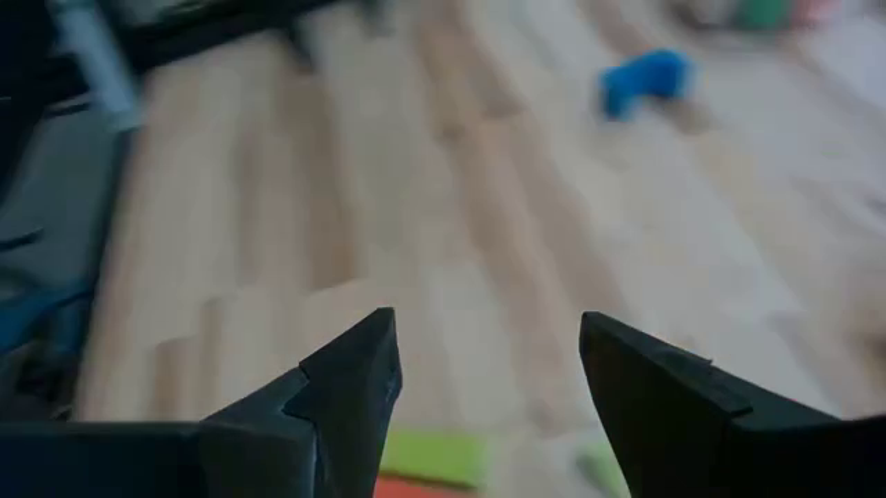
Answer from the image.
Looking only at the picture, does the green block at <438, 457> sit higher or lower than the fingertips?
lower
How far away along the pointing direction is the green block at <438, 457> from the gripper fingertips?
100 millimetres
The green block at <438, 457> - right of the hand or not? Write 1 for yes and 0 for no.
0
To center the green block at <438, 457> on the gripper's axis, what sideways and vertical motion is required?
18 millimetres to the left, 141 millimetres down
